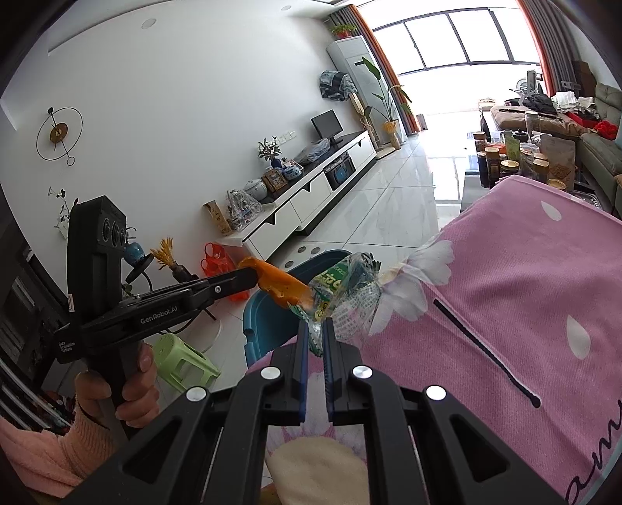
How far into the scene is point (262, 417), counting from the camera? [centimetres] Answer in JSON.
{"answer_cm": 6.4}
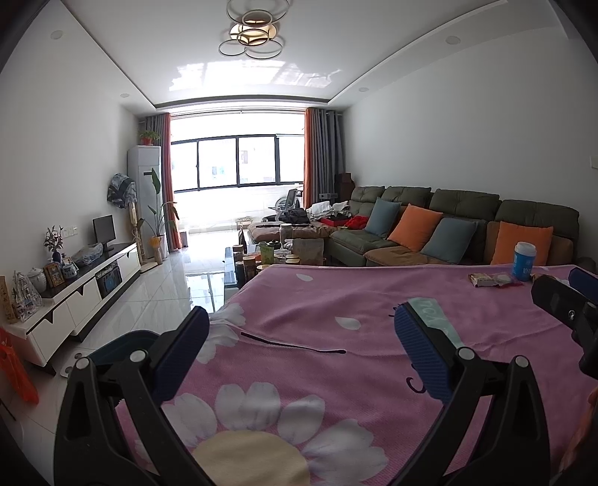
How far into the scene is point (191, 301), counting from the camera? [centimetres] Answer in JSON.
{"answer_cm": 177.1}
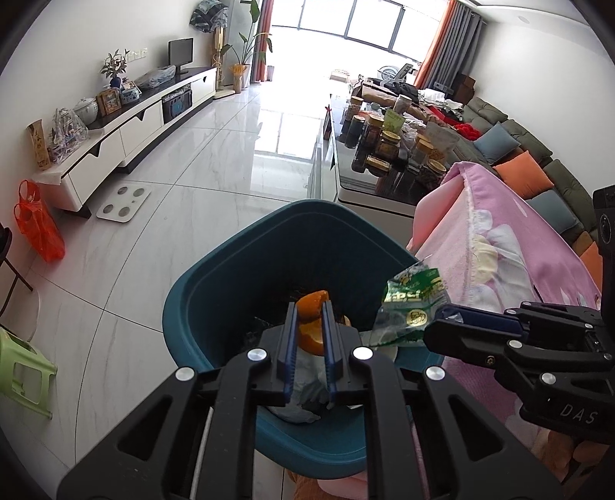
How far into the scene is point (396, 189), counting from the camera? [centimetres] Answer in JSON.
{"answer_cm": 77.3}
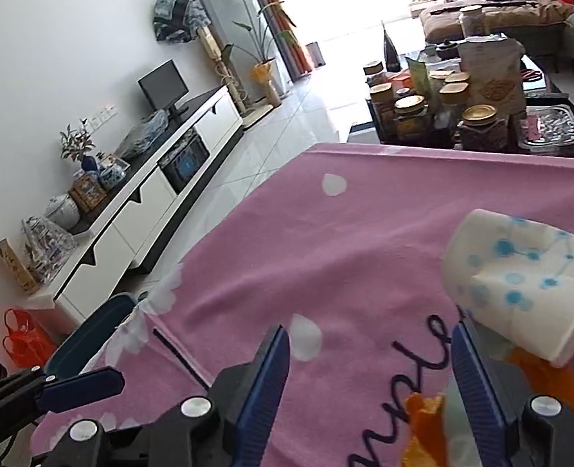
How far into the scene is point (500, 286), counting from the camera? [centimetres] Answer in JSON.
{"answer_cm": 14.4}
